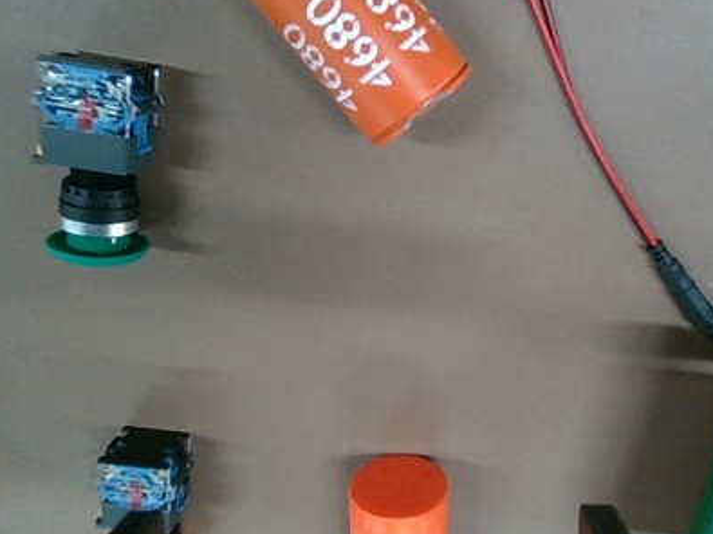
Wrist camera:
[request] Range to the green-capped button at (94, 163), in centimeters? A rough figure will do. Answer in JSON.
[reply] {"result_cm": 27}
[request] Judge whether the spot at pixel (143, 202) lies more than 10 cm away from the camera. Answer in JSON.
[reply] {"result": true}
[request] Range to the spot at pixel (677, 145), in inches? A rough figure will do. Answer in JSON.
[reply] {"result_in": 10}
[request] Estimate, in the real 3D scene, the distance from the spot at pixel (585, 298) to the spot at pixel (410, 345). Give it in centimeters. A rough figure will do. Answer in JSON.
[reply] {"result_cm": 8}
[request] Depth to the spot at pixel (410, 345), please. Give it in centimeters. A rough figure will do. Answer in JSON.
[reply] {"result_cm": 32}
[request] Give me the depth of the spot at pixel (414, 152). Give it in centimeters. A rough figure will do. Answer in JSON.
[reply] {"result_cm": 28}
